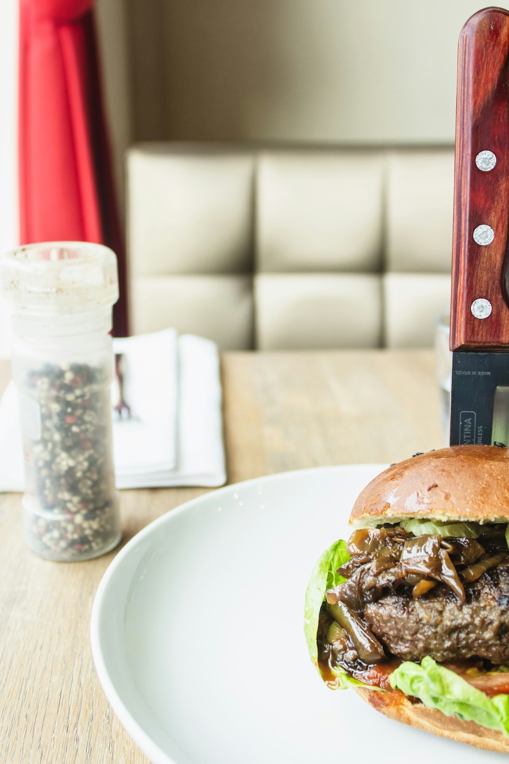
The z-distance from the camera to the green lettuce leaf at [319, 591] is 43.5 cm.
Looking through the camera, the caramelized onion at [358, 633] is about 41.5 cm away.
